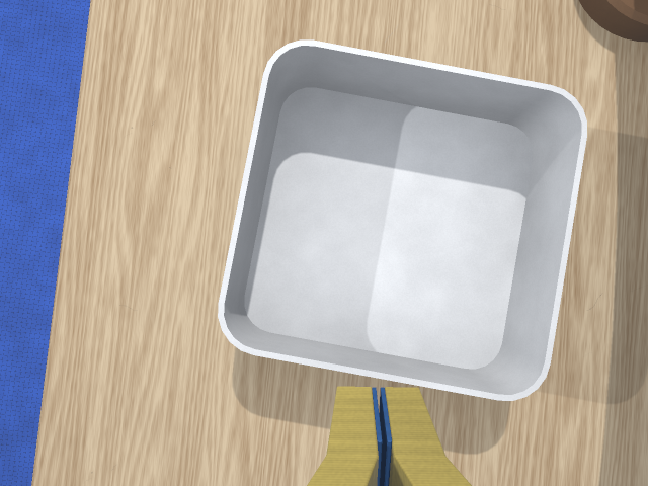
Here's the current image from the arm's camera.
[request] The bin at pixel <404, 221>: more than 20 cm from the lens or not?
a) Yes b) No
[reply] a
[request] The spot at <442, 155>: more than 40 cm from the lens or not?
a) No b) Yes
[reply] a
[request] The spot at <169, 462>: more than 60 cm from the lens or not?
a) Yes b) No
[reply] b
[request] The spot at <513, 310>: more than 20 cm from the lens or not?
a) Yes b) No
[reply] a
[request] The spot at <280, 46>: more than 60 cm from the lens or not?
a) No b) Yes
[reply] a
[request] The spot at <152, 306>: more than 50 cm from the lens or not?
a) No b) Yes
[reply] a
